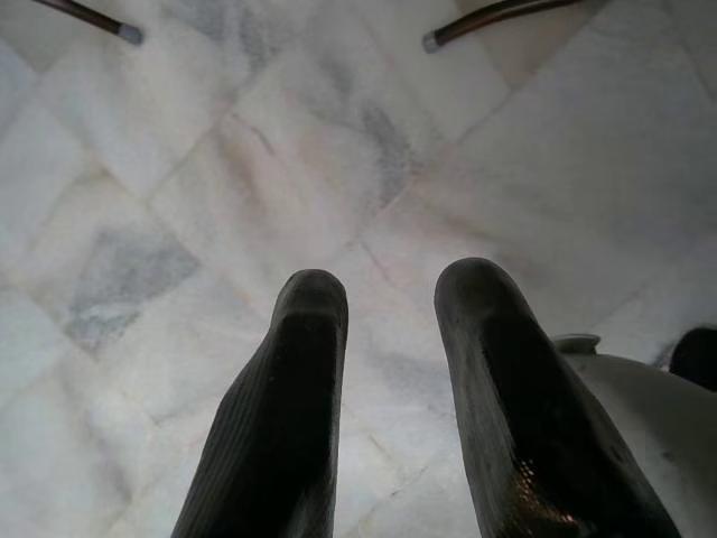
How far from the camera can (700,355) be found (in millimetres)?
600

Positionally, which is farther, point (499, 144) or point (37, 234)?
point (37, 234)

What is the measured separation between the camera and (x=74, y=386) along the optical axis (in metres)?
0.76

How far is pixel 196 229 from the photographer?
0.71 meters

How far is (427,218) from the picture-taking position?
2.163 ft

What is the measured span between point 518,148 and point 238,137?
40.9 centimetres

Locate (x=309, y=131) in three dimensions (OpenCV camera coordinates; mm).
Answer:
(-74, -200, 677)

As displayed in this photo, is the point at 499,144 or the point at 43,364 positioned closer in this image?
the point at 499,144

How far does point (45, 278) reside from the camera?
2.484 ft

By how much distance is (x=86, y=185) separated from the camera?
2.422ft

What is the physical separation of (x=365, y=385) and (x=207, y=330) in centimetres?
25.9

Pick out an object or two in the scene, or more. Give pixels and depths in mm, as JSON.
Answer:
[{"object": "floor", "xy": [225, 168], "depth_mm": 698}]

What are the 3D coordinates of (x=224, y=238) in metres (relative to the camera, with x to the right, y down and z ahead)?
(-0.207, -0.046, 0.703)

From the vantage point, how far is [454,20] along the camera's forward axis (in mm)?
644

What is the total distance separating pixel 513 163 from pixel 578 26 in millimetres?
202

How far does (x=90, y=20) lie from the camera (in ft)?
2.21

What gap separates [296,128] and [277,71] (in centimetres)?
9.1
